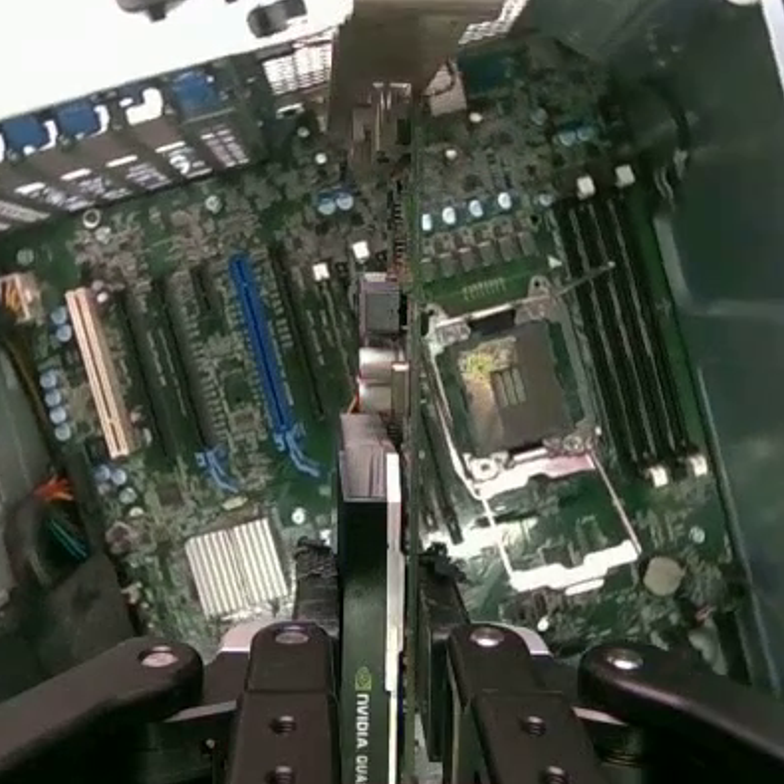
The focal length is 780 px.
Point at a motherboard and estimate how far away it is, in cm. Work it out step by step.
Pixel: (195, 310)
Edges: (92, 488), (671, 319)
Size in pixels = sqrt((671 - 92)**2 + (488 - 319)**2) = 603 px
Physical size ~ 30.6 cm
Depth = focal length * physical size / size in pixels = 780 * 30.6 / 603 = 39.6 cm
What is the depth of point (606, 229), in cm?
39.1
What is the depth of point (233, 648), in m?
0.11
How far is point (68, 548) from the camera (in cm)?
37.2
